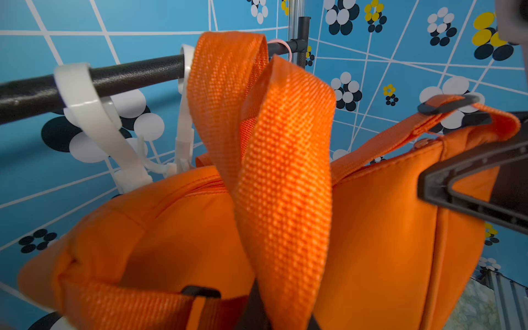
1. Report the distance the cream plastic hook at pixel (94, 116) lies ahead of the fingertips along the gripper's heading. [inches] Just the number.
1.7
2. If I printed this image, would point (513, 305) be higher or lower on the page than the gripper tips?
lower
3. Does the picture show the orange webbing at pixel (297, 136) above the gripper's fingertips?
yes
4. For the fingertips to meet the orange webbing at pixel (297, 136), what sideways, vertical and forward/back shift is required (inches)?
right 0.3, up 2.7, back 0.4
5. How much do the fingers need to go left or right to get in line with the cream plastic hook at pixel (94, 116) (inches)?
left 4.1
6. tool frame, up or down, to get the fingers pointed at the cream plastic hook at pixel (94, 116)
up
